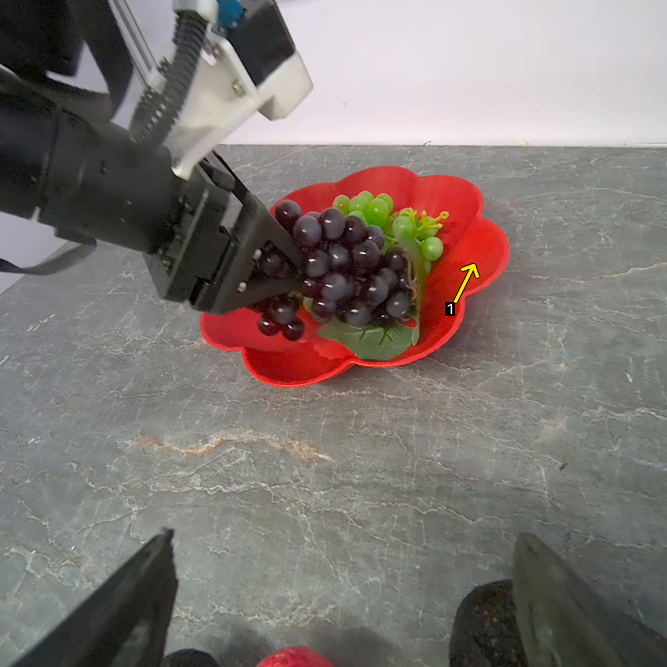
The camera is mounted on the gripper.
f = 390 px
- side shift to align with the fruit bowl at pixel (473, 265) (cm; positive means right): 10.7
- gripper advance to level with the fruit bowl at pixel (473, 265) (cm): 23.4
